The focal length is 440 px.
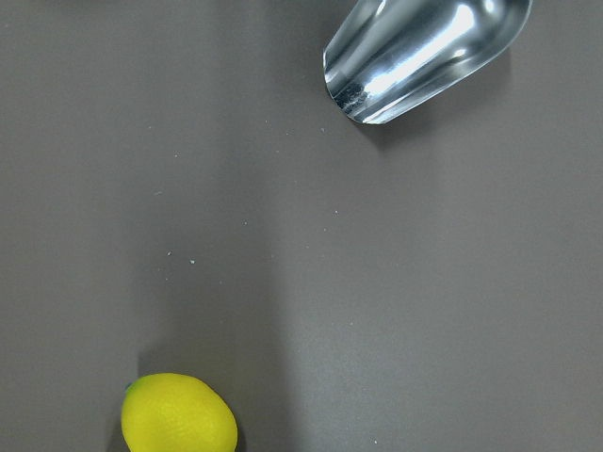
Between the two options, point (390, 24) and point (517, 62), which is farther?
point (517, 62)

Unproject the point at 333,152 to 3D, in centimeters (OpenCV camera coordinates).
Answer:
(2.3, -5.6, 33.5)

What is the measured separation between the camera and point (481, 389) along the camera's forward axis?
33.6cm

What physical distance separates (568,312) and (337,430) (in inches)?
7.86

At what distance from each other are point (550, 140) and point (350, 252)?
17.2cm

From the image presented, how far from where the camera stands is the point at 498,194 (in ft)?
1.080

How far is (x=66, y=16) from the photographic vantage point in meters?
0.343

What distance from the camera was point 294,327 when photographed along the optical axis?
13.46 inches

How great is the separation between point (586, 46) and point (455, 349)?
0.248m

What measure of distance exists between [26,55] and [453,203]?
356mm

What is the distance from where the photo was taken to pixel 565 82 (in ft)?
1.061

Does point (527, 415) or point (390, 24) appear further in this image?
point (527, 415)

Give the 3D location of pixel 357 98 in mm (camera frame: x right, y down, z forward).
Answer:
(40, -93, 320)

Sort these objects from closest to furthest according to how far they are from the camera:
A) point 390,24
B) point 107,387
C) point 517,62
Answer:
point 390,24 → point 517,62 → point 107,387

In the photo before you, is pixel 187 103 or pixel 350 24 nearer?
pixel 350 24

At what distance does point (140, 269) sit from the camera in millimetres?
347

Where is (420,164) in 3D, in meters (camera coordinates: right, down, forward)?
(0.090, -0.046, 0.331)

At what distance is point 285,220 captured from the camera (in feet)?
1.112

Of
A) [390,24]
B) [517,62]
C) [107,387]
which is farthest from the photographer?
[107,387]

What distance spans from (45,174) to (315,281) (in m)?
0.231

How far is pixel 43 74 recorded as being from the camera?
34.6 centimetres

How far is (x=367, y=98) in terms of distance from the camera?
31.8 cm

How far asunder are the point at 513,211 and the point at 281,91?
0.651 ft
